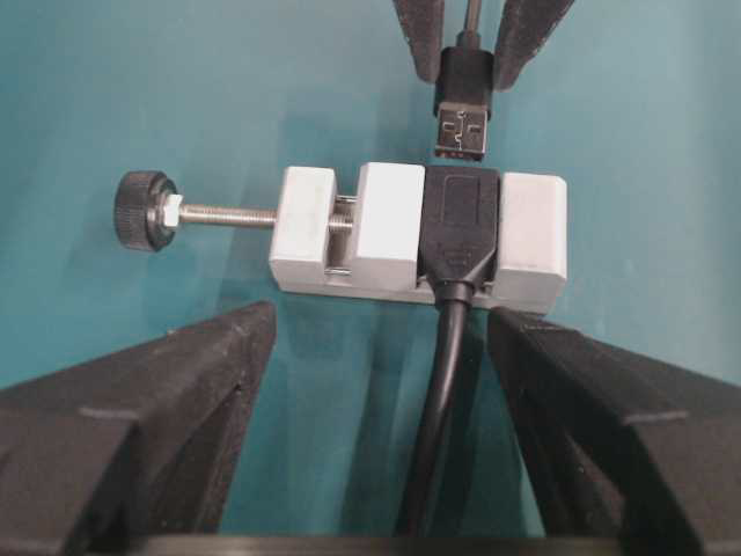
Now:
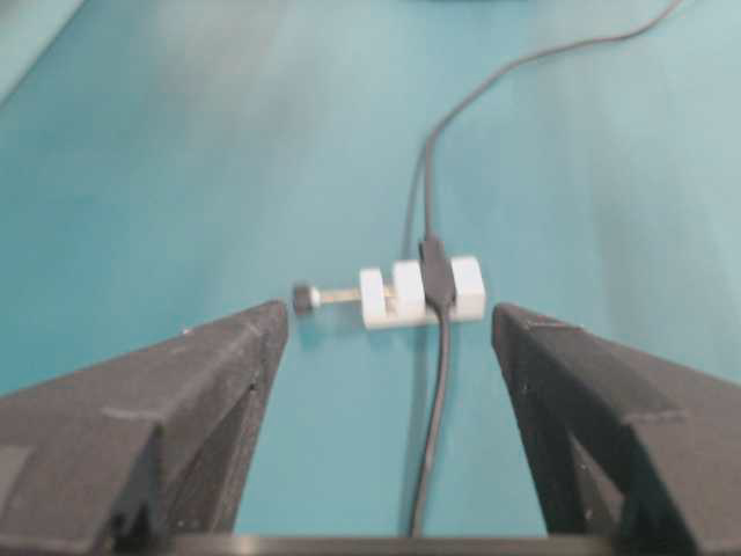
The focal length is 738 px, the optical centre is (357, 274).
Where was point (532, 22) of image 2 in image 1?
out of view
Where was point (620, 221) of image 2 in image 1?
out of view
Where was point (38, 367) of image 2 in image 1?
out of view
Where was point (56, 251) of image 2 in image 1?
out of view
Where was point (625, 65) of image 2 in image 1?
out of view
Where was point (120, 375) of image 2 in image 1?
on the gripper
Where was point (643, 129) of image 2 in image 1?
out of view
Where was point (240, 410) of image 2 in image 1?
on the gripper
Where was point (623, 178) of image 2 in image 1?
out of view
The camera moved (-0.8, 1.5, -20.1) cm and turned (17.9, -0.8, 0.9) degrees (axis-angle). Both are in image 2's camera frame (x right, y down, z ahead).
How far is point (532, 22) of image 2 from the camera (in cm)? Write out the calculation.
Match in image 1: out of view, so can't triangulate
Estimated depth ≈ 58.2 cm
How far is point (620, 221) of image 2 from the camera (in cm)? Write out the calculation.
Match in image 1: out of view, so can't triangulate
Estimated depth ≈ 42.2 cm
